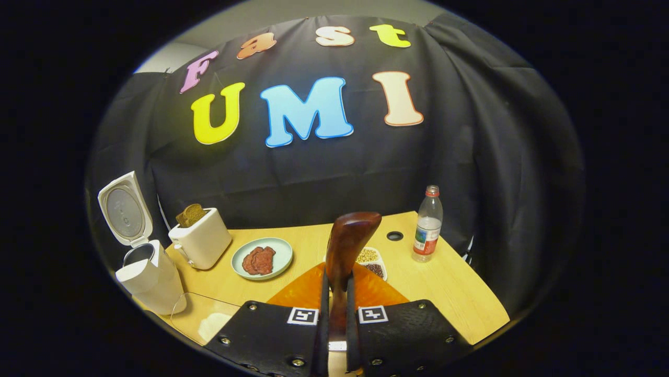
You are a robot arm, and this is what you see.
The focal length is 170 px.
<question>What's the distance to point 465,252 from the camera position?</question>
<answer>The distance between the lens and point 465,252 is 0.588m.</answer>
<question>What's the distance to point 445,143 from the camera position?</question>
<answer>The distance between the lens and point 445,143 is 0.569m.</answer>
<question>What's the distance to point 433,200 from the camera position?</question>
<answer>The distance between the lens and point 433,200 is 0.316m.</answer>
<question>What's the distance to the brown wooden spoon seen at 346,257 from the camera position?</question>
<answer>The distance between the lens and the brown wooden spoon seen at 346,257 is 0.097m.</answer>
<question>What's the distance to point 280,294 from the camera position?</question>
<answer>The distance between the lens and point 280,294 is 0.085m.</answer>
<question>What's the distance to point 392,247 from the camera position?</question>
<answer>The distance between the lens and point 392,247 is 0.461m.</answer>
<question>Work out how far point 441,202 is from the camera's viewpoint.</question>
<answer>Point 441,202 sits 0.636m from the camera.</answer>
